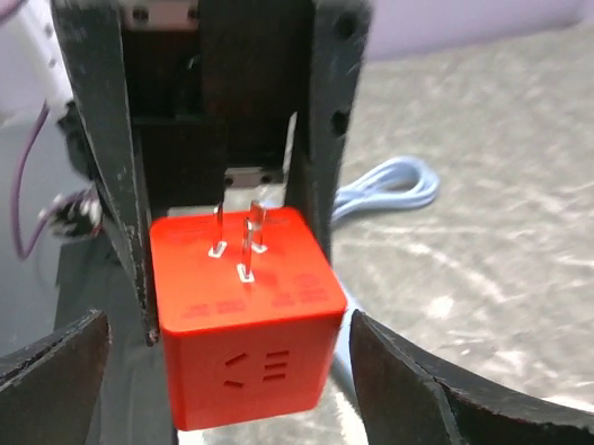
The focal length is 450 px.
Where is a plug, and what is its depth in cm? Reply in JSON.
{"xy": [251, 301], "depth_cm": 13.8}
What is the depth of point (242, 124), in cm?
19.8
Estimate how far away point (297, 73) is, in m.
0.179
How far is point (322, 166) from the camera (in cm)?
17.1
